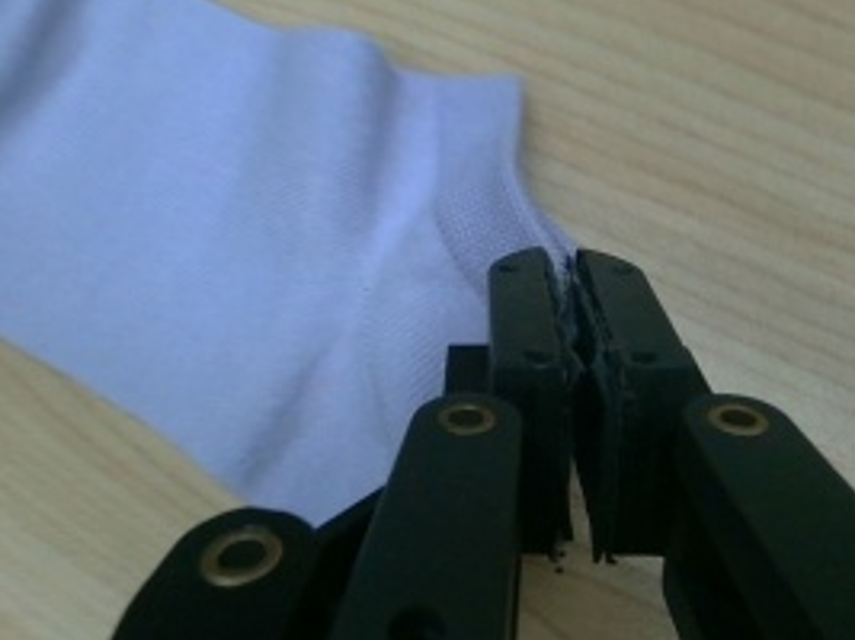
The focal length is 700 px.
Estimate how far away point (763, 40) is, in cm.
14.2
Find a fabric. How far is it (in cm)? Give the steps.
Pixel: (212, 206)
Opposite edges: (62, 368), (273, 29)
Apparent span = √((273 − 62)² + (368 − 29)²) = 399 px
Real span ≈ 8.0 cm
Depth = focal length × real span ÷ apparent span = 700 × 8.0 ÷ 399 = 14.0 cm
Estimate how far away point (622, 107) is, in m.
0.139
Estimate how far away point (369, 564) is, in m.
0.052
